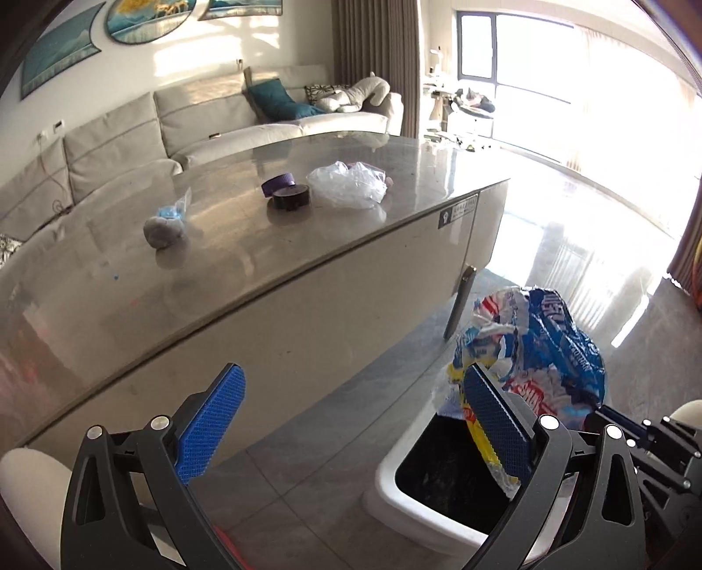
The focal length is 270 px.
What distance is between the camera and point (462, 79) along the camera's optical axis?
8.989 feet

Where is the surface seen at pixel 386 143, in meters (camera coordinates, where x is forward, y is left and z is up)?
(0.665, -0.095, 0.417)

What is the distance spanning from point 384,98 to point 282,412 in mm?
2176

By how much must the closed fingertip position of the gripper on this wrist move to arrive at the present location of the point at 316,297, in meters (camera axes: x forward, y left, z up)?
(0.134, 0.034, 0.031)

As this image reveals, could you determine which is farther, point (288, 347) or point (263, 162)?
point (263, 162)

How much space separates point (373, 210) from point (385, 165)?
0.699ft

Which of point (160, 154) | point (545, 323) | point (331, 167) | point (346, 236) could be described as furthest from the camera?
point (160, 154)

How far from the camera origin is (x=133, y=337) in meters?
0.169

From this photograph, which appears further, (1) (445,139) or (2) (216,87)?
(1) (445,139)

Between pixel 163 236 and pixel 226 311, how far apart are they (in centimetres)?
15.9

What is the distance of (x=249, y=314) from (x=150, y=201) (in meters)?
0.475

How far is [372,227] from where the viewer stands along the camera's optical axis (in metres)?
0.279

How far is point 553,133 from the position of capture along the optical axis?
231.6cm

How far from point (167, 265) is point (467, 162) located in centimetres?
59.6

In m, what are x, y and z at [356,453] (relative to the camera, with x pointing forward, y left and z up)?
(0.470, -0.009, -0.318)

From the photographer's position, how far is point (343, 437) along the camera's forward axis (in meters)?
0.495

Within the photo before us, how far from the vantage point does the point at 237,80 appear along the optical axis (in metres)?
1.441

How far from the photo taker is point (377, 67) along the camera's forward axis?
5.848 feet

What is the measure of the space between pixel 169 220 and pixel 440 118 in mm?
3933

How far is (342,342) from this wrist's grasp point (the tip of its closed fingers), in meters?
0.213

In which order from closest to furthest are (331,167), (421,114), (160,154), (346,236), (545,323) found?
(545,323), (346,236), (331,167), (160,154), (421,114)

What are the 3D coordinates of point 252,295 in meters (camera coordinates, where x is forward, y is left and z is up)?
(0.210, 0.081, -0.002)

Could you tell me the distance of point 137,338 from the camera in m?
0.168

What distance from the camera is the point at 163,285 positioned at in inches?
8.62

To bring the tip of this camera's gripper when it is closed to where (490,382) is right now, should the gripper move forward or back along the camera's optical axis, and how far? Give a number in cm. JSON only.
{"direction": "back", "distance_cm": 4.2}

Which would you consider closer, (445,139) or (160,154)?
(160,154)

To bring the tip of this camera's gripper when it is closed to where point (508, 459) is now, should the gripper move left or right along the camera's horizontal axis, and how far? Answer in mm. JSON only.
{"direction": "right", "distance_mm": 51}
